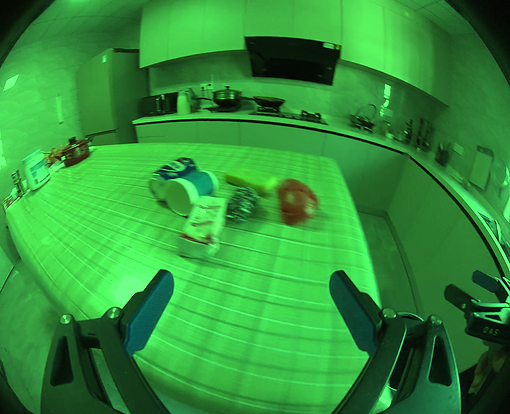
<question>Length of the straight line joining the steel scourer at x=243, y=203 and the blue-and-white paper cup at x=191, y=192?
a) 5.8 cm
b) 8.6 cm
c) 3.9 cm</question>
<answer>b)</answer>
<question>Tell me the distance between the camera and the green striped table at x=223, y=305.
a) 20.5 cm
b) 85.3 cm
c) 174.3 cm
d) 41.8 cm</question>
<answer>a)</answer>
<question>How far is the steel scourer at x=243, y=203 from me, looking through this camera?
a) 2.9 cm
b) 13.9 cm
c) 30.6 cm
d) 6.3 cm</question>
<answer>c)</answer>
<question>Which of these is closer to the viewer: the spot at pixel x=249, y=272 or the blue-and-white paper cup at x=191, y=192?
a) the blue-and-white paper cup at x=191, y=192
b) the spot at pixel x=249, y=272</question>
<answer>b)</answer>
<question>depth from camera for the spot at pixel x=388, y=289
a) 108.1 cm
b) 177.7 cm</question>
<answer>a)</answer>
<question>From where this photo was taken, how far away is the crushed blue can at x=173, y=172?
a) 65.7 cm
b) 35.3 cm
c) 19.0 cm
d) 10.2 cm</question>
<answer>b)</answer>
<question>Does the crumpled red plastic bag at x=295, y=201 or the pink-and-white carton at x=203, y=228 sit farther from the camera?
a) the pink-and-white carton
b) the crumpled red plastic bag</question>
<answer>b)</answer>
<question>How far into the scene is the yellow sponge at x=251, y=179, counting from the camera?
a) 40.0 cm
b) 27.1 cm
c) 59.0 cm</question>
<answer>a)</answer>
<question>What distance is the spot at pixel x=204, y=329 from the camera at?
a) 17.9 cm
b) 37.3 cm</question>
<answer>a)</answer>
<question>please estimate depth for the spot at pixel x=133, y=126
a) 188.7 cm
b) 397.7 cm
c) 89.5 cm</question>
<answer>a)</answer>
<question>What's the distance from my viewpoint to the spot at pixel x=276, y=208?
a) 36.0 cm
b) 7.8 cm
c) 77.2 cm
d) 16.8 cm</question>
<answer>a)</answer>
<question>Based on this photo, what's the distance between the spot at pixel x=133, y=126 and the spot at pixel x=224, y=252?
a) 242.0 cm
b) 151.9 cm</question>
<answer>a)</answer>
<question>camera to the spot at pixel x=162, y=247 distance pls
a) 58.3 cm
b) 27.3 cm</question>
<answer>b)</answer>
